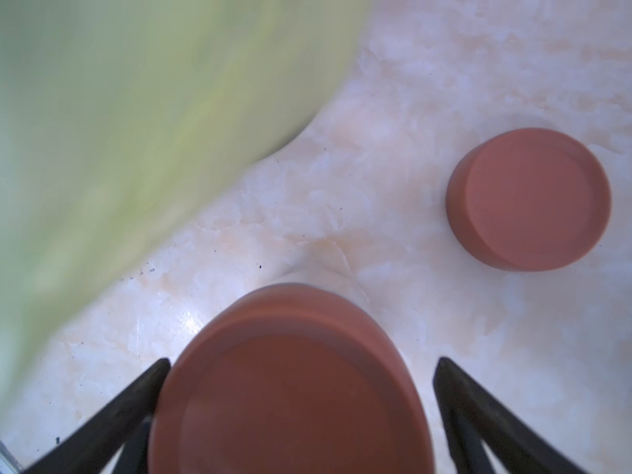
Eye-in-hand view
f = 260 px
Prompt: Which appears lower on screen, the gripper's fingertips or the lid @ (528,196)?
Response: the gripper's fingertips

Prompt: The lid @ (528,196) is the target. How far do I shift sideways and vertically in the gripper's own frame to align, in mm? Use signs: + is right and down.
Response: [132, -33]

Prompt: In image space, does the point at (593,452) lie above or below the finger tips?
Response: below

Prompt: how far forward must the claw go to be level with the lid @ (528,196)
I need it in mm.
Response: 86

